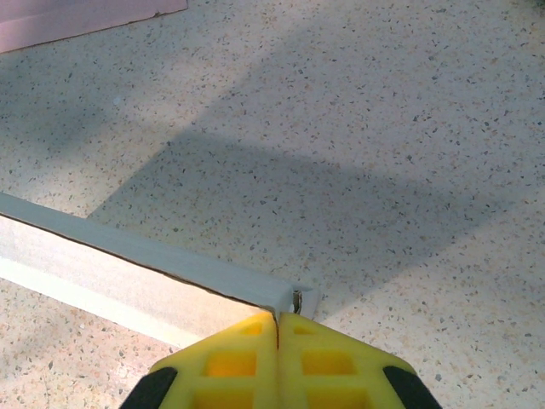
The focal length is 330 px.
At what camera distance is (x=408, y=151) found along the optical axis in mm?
240

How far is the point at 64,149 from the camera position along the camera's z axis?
29.7cm

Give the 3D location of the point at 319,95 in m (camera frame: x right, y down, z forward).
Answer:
(0.036, -0.089, 0.264)

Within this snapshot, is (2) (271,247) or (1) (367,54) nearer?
(2) (271,247)

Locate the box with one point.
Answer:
[145, 265]

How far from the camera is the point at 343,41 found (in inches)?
10.70

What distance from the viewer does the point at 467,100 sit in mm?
241

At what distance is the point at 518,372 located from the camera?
0.20m

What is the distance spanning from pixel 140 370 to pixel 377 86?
0.27 metres

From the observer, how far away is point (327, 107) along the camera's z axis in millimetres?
260

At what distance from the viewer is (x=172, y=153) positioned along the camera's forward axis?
0.28 m

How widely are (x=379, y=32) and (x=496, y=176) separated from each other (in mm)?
144

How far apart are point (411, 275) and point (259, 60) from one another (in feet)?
0.69

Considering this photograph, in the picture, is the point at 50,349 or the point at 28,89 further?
the point at 28,89

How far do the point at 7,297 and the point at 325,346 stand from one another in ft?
1.00

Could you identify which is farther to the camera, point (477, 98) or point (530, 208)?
point (477, 98)

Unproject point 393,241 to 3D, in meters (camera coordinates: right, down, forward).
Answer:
(0.082, 0.023, 0.226)

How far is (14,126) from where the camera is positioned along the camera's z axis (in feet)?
1.03
